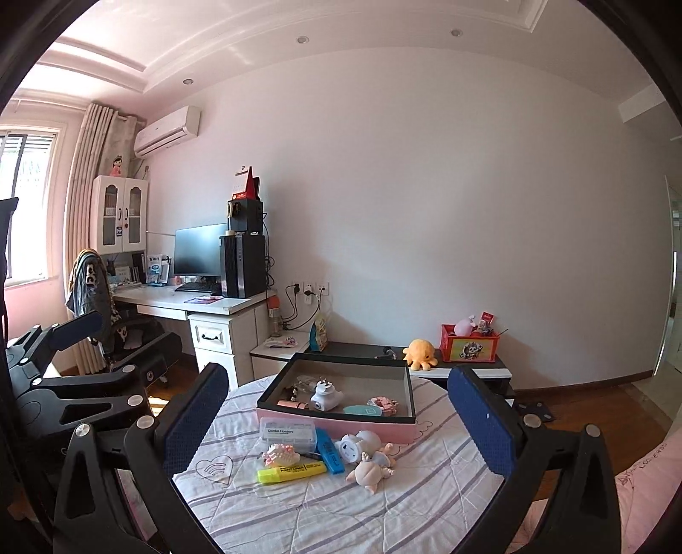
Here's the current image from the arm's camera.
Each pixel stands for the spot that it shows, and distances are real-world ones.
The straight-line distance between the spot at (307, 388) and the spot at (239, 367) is 93 cm.
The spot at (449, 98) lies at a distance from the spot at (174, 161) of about 230 cm.
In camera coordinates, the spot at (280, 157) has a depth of 162 cm.
